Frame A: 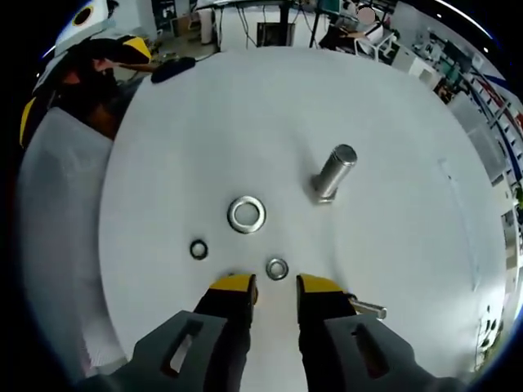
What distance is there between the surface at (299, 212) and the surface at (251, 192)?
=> 50mm
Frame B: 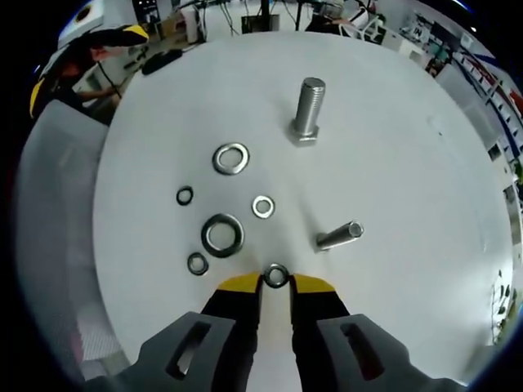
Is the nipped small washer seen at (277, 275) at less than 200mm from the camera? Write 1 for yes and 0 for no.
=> 1
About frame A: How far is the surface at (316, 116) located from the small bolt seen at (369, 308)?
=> 229mm
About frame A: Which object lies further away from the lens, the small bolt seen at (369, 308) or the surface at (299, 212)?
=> the surface at (299, 212)
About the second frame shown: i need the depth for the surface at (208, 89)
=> 201mm
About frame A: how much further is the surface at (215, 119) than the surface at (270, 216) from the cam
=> 47mm
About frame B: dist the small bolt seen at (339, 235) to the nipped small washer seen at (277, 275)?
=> 59mm
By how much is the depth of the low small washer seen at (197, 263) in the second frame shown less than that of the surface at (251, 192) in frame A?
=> 43mm
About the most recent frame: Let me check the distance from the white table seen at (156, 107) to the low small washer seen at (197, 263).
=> 231mm
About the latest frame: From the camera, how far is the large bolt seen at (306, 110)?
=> 128mm
